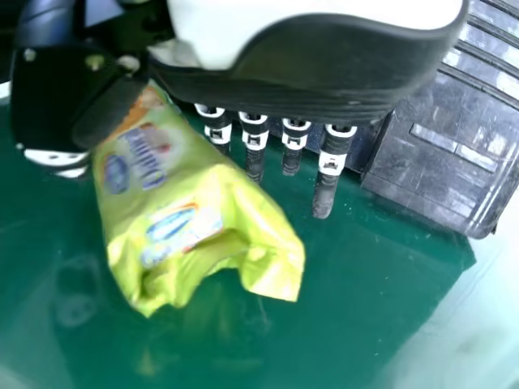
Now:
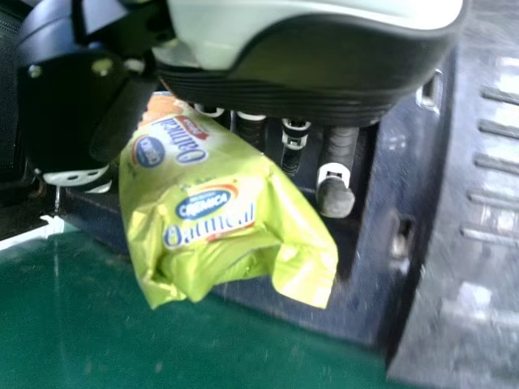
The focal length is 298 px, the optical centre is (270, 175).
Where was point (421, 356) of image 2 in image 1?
[395, 183]
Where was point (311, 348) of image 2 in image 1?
[303, 166]
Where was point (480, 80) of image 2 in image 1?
out of view
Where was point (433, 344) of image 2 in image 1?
[407, 173]
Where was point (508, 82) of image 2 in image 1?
out of view
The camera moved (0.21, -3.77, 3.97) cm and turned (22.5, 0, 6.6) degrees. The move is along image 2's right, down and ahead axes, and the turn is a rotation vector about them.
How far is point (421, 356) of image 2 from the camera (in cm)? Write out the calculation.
In image 1: (395, 183)
Lens distortion: too large to triangulate
Depth ≈ 14.0 cm
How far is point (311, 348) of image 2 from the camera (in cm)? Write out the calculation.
In image 1: (303, 166)
Lens distortion: too large to triangulate
Depth ≈ 17.9 cm
